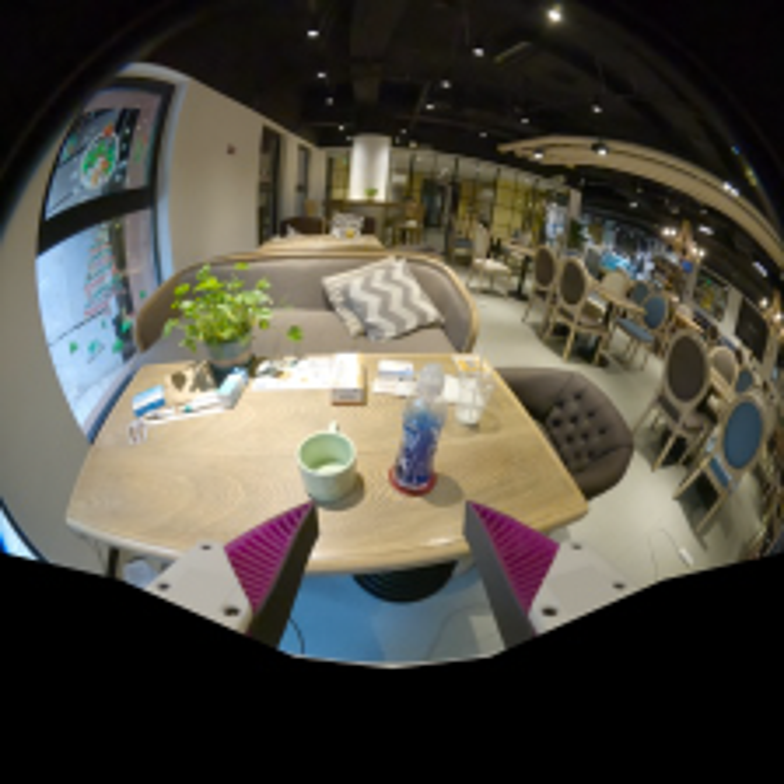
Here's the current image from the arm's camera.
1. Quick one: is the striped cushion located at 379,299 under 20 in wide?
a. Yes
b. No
a
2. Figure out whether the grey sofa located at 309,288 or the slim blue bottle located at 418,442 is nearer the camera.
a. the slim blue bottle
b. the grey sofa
a
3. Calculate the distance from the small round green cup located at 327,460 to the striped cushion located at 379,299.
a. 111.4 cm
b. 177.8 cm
a
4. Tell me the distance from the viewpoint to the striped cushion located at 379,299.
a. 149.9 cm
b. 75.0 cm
a
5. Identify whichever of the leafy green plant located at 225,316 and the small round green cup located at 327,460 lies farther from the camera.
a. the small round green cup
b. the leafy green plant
b
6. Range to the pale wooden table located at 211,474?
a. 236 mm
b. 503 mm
b
